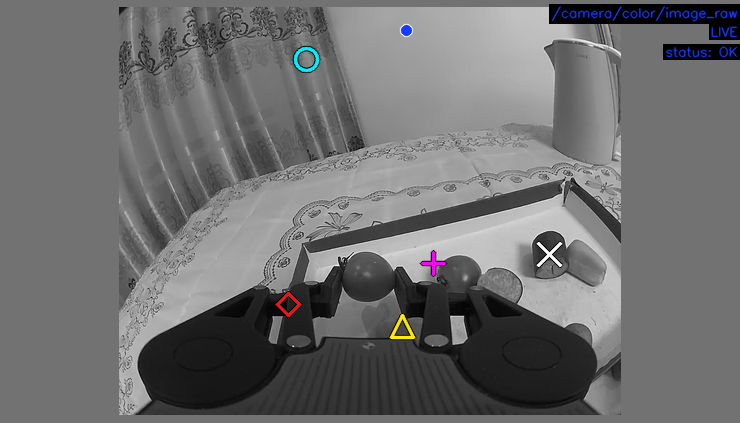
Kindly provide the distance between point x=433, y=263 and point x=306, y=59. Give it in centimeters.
Estimated: 112.0 centimetres.
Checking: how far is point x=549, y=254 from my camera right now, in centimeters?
Somewhere near 14.3 centimetres.
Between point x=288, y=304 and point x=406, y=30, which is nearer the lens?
The closer one is point x=288, y=304.
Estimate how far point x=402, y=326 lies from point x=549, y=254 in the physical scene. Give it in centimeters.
Roughly 12.8 centimetres in a straight line.
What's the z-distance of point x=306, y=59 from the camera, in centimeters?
It's about 91.7 centimetres away.
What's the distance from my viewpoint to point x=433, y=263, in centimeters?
I'd say 20.9 centimetres.
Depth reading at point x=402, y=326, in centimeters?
Point x=402, y=326 sits about 14.3 centimetres away.
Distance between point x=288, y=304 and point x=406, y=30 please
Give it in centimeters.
I get 118.5 centimetres.
